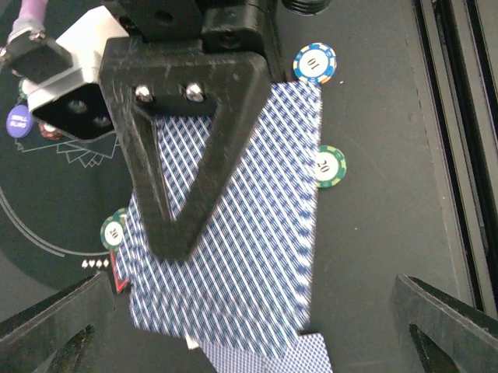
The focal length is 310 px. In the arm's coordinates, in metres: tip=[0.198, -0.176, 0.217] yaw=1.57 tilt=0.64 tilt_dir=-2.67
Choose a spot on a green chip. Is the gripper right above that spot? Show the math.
Green chip: at (331, 159)
Where the gripper would land: (260, 288)
Offset right in the image: about 0.010 m
Offset up in the image: about 0.082 m
Image right, in the arm's axes = (cos(yaw), sin(yaw)) = (cos(1.57), sin(1.57)) = (0.001, 1.000)
Image up, in the arm's axes = (-sin(yaw), cos(yaw)) = (-1.000, 0.001)
Move = offset right * image right + offset up * image up = 0.010 * (0.001, 1.000) + 0.082 * (-1.000, 0.001) = (-0.082, 0.010) m
Target = tip + move = (0.198, -0.176) + (-0.082, 0.010) = (0.116, -0.166) m
Distance to move = sqrt((-0.082)^2 + 0.010^2) = 0.083 m
Lined up (within 0.02 m)? 0.083 >= 0.02, so no
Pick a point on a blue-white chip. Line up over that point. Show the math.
Blue-white chip: at (315, 62)
Where the gripper would land: (260, 288)
Offset right in the image: about -0.002 m
Offset up in the image: about 0.181 m
Image right, in the arm's axes = (cos(yaw), sin(yaw)) = (cos(1.57), sin(1.57)) = (0.001, 1.000)
Image up, in the arm's axes = (-sin(yaw), cos(yaw)) = (-1.000, 0.001)
Move = offset right * image right + offset up * image up = -0.002 * (0.001, 1.000) + 0.181 * (-1.000, 0.001) = (-0.181, -0.002) m
Target = tip + move = (0.198, -0.176) + (-0.181, -0.002) = (0.017, -0.178) m
Distance to move = sqrt((-0.181)^2 + (-0.002)^2) = 0.181 m
Lined up already (within 0.02 m)? 0.181 >= 0.02, so no
